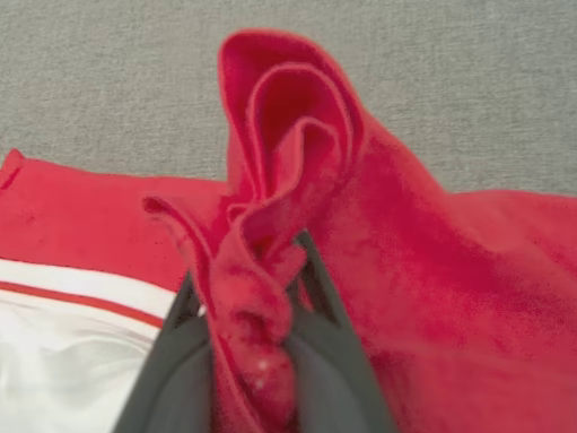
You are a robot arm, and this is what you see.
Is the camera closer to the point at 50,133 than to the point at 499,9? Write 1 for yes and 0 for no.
0
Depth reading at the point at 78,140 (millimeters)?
270
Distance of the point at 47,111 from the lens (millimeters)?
283
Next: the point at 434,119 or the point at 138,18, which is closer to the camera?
point at 434,119
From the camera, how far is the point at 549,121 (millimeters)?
213
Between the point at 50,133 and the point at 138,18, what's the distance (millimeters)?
78
